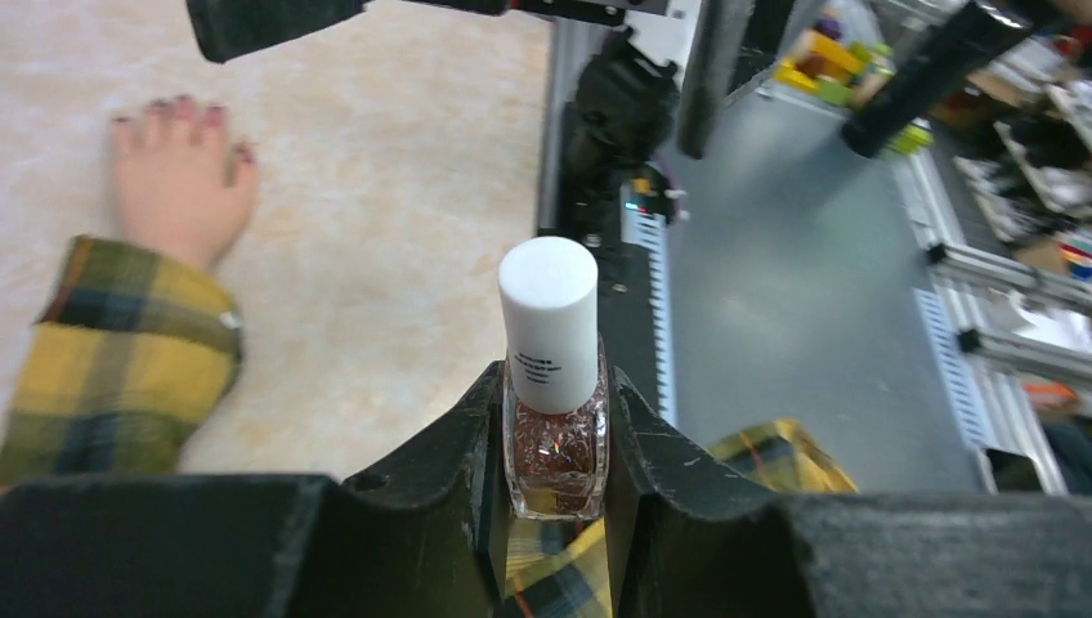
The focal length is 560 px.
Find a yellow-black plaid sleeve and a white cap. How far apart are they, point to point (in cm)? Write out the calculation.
Yellow-black plaid sleeve: at (134, 359), depth ≈ 30.4 cm
White cap: at (547, 277), depth ≈ 8.4 cm
Difference in the image plane ≈ 23.4 cm
Depth difference = 30.4 − 8.4 = 22.0 cm
Total distance = √(difference in the image plane² + depth difference²) = √(23.4² + 22.0²) = 32.1 cm
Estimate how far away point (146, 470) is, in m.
0.292
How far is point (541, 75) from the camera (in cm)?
63.4
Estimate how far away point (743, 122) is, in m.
0.717
